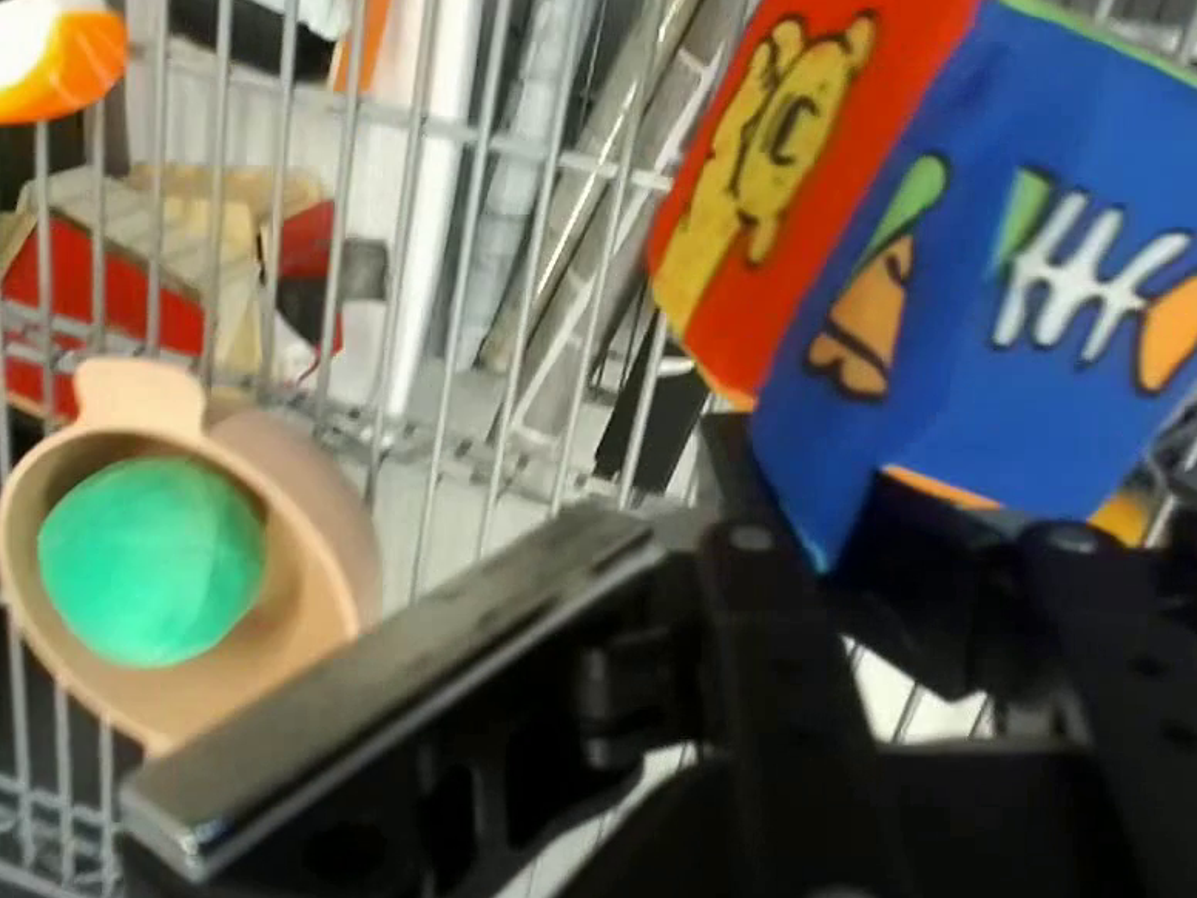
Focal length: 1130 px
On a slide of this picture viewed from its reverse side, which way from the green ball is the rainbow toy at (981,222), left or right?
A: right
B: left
B
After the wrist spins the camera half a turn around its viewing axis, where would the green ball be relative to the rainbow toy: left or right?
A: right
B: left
A
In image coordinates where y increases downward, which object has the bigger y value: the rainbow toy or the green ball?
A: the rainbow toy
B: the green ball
B
